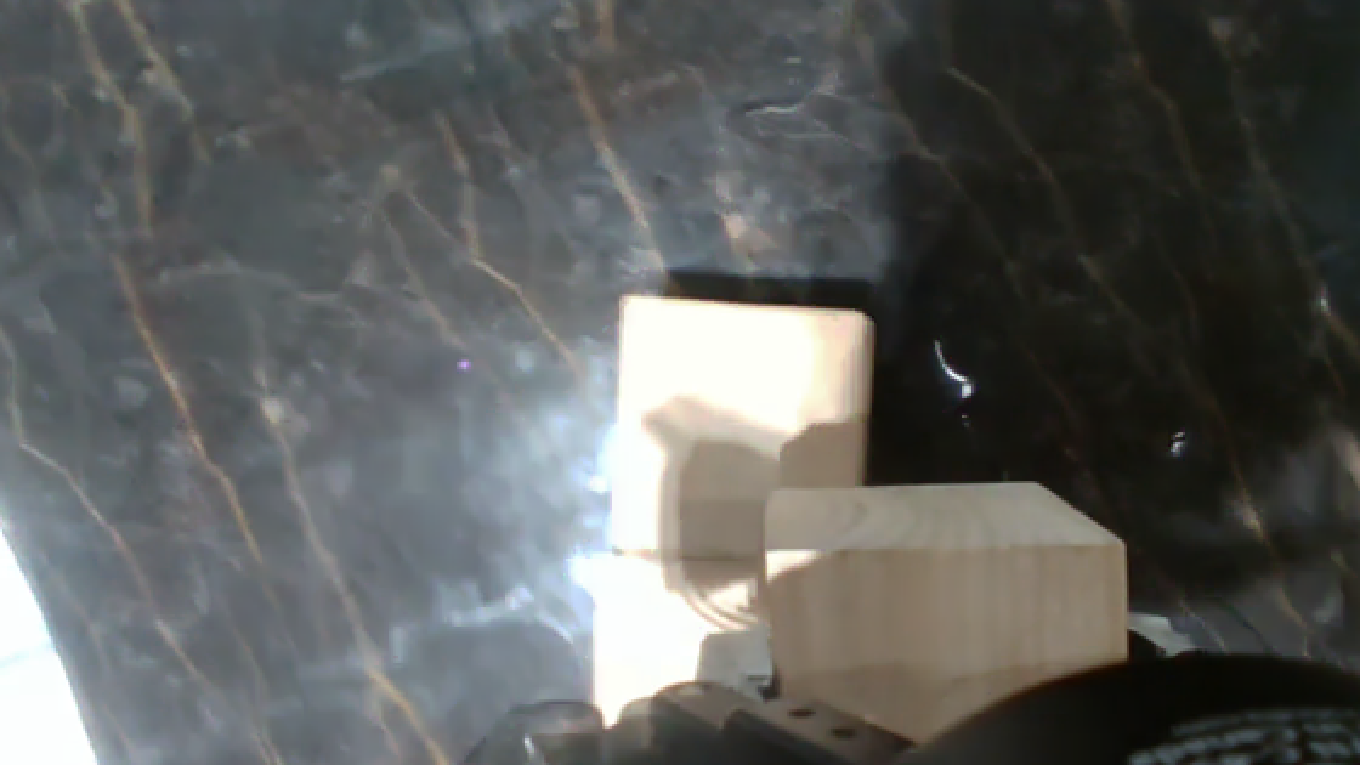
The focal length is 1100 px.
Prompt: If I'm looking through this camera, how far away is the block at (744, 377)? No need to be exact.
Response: approx. 0.26 m

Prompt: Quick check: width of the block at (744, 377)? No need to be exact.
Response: approx. 0.06 m

